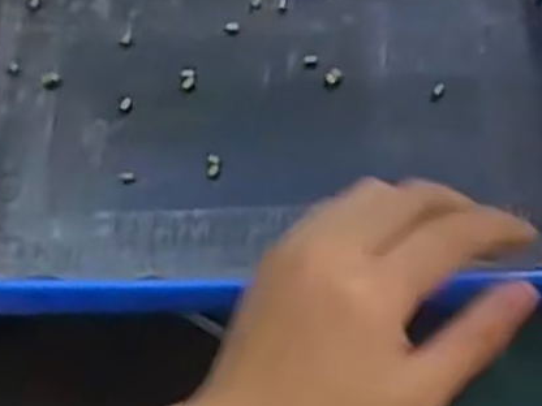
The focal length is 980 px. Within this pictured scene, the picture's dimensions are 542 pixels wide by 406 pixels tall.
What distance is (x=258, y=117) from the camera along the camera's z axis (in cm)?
51.9

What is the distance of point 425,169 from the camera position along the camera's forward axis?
0.496 meters

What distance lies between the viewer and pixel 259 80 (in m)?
0.531

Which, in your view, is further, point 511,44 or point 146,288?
point 511,44

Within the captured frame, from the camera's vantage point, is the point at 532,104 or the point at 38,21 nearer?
the point at 532,104

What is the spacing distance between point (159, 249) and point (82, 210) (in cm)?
4.6

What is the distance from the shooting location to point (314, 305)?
350 millimetres

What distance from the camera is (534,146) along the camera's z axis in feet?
1.643

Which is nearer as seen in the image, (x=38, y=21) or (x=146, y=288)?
(x=146, y=288)

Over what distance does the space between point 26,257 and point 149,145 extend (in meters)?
0.085

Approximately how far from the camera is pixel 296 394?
0.347 m

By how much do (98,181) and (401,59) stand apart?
6.80 inches

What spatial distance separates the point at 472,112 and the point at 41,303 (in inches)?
9.33

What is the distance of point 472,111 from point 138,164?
0.175 meters

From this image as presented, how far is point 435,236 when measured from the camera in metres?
0.358

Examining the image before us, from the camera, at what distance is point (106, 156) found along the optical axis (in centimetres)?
52.0

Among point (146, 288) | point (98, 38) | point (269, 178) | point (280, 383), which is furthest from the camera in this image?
point (98, 38)

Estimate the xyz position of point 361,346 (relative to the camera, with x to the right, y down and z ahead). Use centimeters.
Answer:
(3.2, 5.1, 34.6)

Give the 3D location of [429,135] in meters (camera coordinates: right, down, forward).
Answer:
(0.082, -0.034, 0.506)

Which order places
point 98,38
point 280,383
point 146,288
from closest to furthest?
point 280,383, point 146,288, point 98,38

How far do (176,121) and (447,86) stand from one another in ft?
0.471

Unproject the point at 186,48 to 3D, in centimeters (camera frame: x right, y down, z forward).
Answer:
(-4.5, -8.3, 54.5)

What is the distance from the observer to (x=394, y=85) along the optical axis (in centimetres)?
52.3
